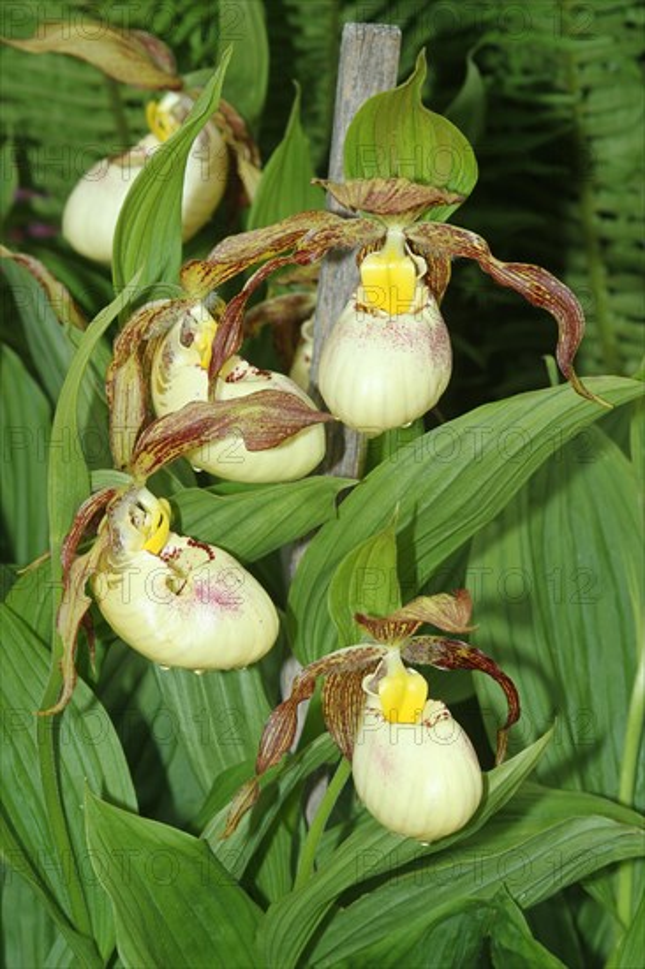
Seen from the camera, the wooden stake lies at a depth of 0.726 m.
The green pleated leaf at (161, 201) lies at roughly 0.704 m from the camera.
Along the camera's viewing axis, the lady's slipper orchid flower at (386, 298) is 0.689 m out.
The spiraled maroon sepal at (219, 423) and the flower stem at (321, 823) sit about 0.158 m from each other.
